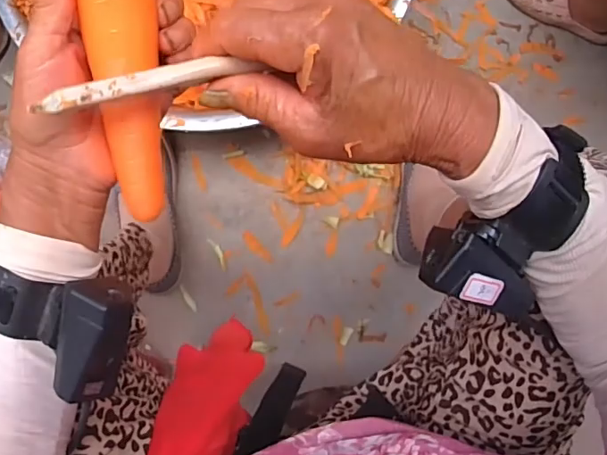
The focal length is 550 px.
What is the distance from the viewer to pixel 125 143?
10.02 inches

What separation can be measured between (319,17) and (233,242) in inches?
21.81

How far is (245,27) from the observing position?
217 mm

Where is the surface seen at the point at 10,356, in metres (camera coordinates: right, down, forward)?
(-0.149, 0.074, 0.256)

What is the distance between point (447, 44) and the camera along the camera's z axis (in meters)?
0.74

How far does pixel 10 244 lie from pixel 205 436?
25.0cm

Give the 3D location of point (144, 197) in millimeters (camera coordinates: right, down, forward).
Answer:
(-79, -15, 266)

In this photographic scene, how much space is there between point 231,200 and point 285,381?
10.00 inches

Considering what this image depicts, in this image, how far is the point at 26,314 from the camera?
0.841 ft

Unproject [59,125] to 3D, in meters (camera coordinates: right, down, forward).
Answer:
(-0.117, -0.049, 0.242)

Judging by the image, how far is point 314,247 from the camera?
75.4 cm

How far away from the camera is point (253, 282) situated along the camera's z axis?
0.75 metres

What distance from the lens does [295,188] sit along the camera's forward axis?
0.74 m

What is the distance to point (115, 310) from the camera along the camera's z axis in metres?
0.24

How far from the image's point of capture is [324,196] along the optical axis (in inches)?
29.20

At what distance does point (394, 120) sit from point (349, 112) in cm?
2.1
